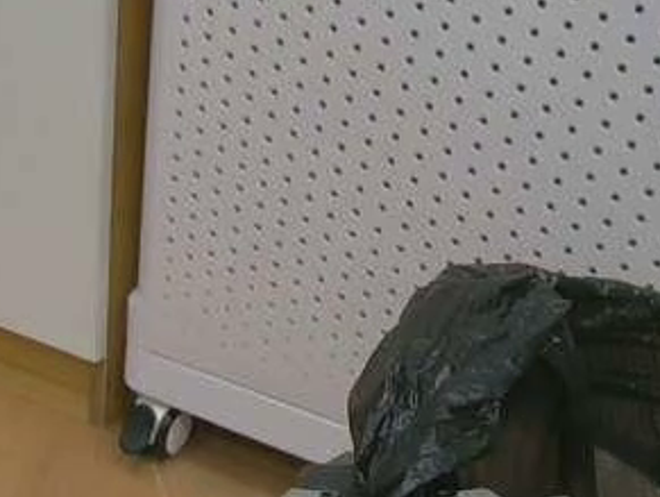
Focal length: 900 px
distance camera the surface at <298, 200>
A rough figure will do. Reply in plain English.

Looks like 60 centimeters.

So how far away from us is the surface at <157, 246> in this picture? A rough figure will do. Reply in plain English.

Roughly 66 centimeters from the viewpoint.

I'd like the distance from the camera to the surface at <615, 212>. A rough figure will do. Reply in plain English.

It's roughly 52 centimeters from the lens.

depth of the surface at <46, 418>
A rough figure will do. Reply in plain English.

Estimated at 76 centimeters.

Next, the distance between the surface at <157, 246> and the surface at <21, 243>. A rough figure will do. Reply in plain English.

12 centimeters

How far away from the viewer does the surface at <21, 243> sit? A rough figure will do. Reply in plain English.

70 centimeters, roughly.

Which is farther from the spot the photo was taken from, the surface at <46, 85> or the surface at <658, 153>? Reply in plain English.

It's the surface at <46, 85>.

